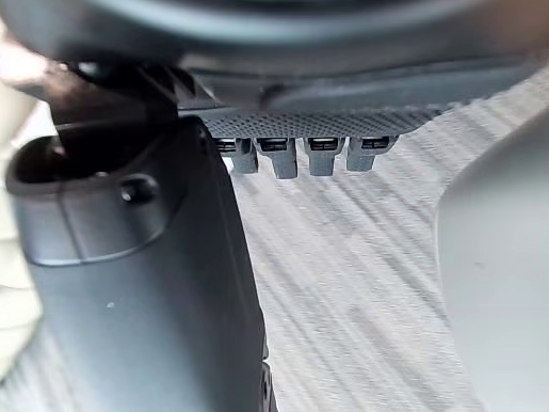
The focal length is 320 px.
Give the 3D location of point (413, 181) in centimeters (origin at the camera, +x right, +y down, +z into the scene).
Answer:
(26.1, -4.5, 59.1)

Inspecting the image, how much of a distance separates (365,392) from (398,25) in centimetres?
70.6

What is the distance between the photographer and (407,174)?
59.7 cm

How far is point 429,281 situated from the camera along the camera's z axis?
564 millimetres

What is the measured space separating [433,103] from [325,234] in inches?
24.83

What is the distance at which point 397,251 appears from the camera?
1.963 ft

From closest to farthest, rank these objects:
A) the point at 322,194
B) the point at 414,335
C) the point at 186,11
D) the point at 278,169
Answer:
the point at 186,11 → the point at 278,169 → the point at 414,335 → the point at 322,194

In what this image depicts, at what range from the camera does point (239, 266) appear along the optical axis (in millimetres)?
69

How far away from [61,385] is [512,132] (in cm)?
157.4

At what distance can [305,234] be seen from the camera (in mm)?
709

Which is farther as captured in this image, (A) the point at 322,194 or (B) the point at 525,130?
(A) the point at 322,194

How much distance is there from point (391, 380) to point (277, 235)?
1.229ft

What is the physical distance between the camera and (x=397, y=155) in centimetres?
61.0

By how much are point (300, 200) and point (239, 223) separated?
65.4 centimetres

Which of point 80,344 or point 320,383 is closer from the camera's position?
point 80,344

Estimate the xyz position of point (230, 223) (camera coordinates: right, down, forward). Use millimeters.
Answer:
(-9, 4, 67)

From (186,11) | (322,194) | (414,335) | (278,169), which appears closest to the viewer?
(186,11)

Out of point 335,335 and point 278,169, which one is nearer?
point 278,169

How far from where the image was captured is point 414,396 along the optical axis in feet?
1.846

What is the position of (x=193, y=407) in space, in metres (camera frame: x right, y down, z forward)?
(-0.015, 0.038, 0.060)

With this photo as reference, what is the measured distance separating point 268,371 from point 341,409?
679mm

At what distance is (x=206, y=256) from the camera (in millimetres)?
58

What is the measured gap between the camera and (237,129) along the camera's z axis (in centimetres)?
8.2
